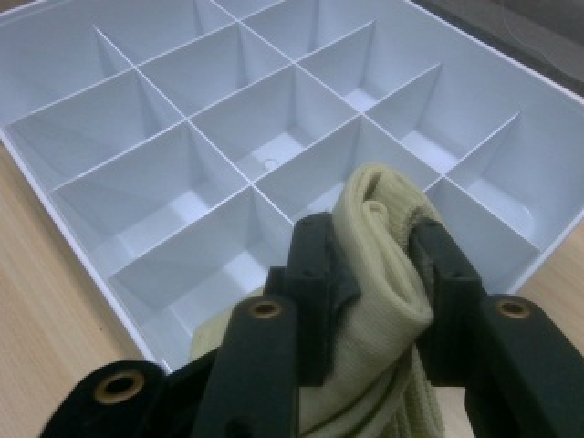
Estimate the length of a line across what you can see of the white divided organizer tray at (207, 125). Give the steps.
Physical size: about 26.2 cm
Edge pixels: (40, 199), (555, 85)
Size in the image = sqrt((555 - 40)^2 + (199 - 85)^2) = 527 px
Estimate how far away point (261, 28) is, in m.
0.291
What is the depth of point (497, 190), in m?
0.272
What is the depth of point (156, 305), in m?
0.214
